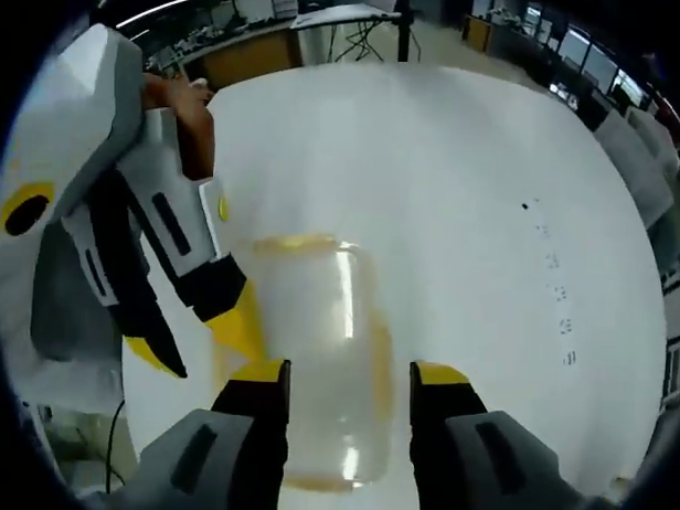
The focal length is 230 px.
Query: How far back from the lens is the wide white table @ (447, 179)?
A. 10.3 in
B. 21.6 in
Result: A
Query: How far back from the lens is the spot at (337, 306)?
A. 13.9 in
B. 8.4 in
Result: B
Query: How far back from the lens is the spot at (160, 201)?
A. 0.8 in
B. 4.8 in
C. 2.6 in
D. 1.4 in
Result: C
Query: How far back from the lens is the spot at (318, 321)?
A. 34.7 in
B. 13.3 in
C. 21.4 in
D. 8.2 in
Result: D
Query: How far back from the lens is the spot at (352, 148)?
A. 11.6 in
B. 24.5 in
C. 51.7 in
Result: A
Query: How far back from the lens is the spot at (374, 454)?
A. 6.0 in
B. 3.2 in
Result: A
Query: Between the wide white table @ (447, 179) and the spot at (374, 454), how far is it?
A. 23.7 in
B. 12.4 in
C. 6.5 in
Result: B
